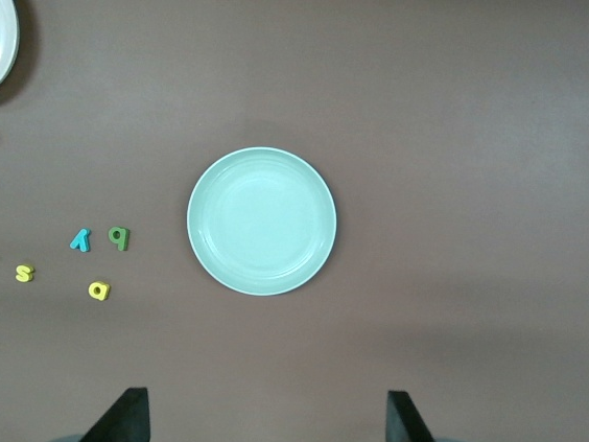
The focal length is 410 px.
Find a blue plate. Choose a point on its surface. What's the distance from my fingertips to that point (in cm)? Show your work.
Where the fingertips would meet: at (271, 399), depth ~ 16.4 cm
Blue plate: at (261, 219), depth ~ 55.7 cm
Ahead = object depth - fingertip depth = 55.7 - 16.4 = 39.3 cm
Right of the fingertips ~ -3.9 cm
Down from the fingertips ~ -10.4 cm
Total distance = sqrt(ahead**2 + right**2 + down**2) = sqrt(39.3**2 + (-3.9)**2 + (-10.4)**2) = 40.8 cm
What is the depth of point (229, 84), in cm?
52.8
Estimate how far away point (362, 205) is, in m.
0.554
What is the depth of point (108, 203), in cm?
56.3
